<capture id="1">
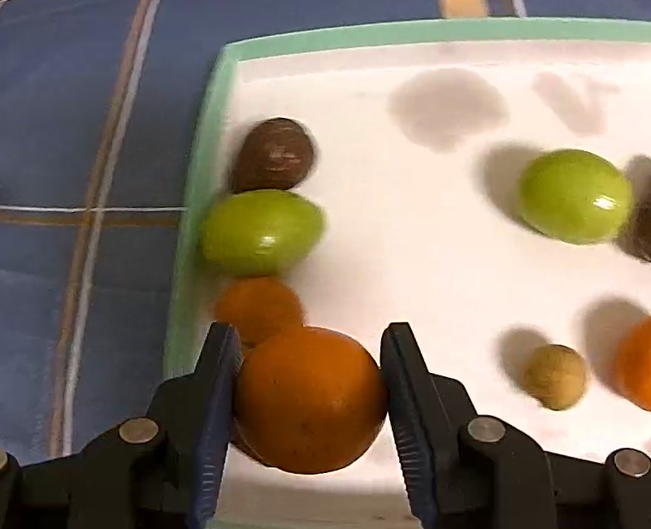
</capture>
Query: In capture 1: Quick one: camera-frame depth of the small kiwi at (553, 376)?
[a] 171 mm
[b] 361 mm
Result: a
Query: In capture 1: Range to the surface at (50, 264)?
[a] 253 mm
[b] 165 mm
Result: a
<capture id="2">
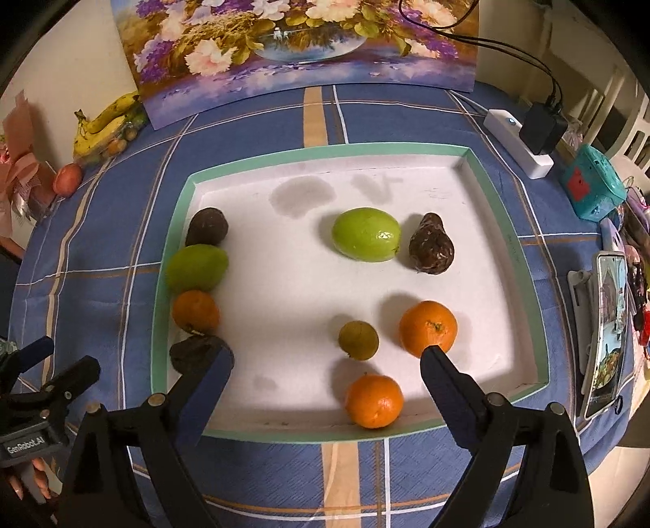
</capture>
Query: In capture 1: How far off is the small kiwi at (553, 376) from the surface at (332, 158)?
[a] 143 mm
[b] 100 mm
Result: a
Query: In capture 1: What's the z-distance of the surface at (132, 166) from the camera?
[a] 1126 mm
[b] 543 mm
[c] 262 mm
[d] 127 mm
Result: c
